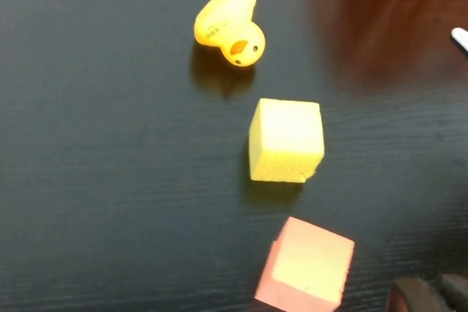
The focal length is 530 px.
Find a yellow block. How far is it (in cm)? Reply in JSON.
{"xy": [286, 138], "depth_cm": 30.1}
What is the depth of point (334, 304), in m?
0.261
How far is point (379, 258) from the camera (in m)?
0.314
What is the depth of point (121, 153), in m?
0.323
